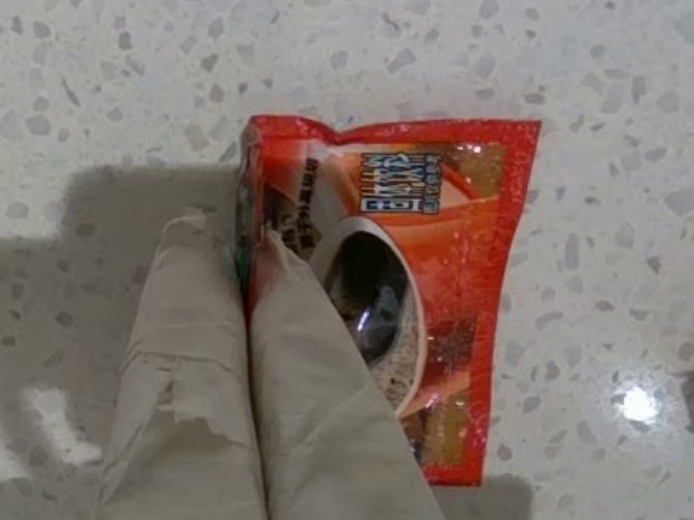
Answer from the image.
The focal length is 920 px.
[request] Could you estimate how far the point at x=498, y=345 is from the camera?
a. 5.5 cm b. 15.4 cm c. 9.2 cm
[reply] b. 15.4 cm
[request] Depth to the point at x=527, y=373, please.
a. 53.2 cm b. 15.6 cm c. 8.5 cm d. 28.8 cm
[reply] b. 15.6 cm
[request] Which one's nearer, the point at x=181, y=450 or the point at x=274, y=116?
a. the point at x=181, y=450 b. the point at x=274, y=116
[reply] a. the point at x=181, y=450
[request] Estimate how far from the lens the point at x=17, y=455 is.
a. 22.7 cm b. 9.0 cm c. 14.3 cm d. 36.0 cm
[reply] c. 14.3 cm
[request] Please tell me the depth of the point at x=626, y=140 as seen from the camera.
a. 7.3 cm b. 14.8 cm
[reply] b. 14.8 cm
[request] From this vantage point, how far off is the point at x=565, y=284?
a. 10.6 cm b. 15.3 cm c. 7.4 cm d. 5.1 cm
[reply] b. 15.3 cm
